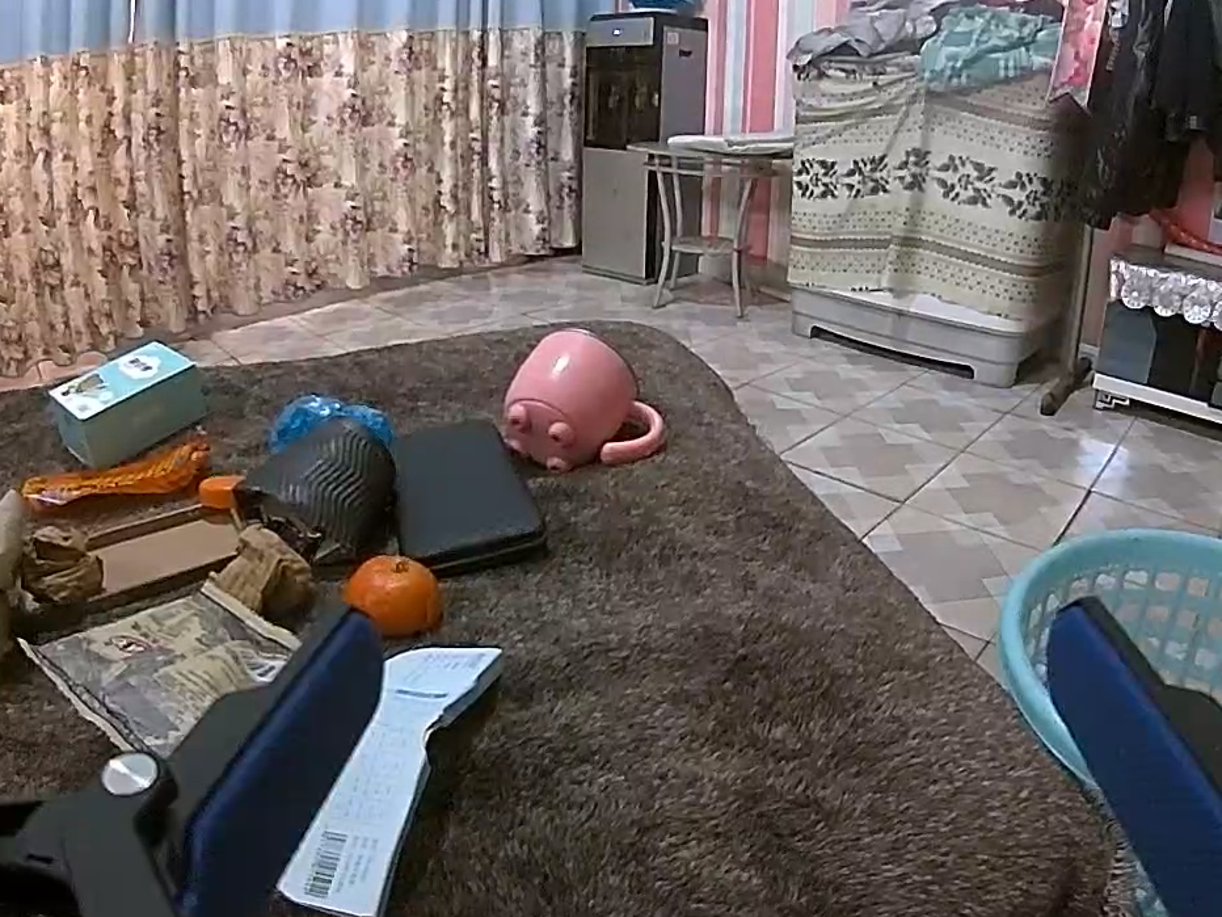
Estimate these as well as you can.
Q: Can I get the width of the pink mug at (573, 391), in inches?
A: 3.4 inches
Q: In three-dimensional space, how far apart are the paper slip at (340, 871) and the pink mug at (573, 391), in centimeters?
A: 33.2 centimeters
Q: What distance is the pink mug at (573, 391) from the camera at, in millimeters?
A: 501 millimeters
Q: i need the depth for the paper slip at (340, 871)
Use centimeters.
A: 20.7 centimeters
